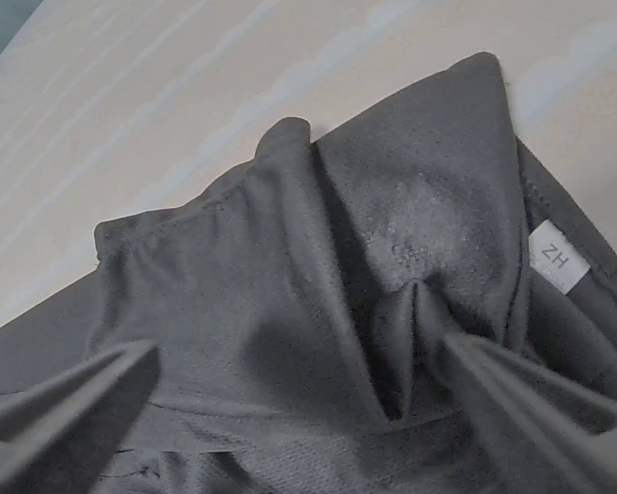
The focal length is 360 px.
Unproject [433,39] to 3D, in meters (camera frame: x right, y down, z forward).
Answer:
(0.057, -0.088, 0.136)

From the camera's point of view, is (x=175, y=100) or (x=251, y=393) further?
(x=175, y=100)

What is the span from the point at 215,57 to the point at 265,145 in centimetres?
11.1

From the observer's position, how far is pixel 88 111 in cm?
28.5

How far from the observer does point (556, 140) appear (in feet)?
0.352

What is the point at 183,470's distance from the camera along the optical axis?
131 millimetres

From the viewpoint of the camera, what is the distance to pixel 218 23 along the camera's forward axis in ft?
0.714

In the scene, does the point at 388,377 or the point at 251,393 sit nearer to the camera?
the point at 388,377

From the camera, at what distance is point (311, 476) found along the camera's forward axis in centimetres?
11.0

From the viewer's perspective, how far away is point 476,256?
102mm

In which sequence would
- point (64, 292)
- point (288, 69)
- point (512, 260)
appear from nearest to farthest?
point (512, 260), point (288, 69), point (64, 292)

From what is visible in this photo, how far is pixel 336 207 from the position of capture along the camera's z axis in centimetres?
12.6

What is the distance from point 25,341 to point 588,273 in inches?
12.26

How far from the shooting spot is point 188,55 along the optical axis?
225mm

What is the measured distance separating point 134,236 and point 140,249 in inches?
0.44

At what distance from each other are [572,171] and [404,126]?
6.0 cm

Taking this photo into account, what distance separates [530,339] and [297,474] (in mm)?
82

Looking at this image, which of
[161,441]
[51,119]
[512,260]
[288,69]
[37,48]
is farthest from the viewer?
[37,48]

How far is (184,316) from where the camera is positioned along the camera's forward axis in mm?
148

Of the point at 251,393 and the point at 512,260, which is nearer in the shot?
the point at 512,260

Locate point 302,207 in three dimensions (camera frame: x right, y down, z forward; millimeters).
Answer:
(-2, -13, 122)

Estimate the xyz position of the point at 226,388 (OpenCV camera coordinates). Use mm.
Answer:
(-29, 52, 128)

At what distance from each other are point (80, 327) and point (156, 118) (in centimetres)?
14.2
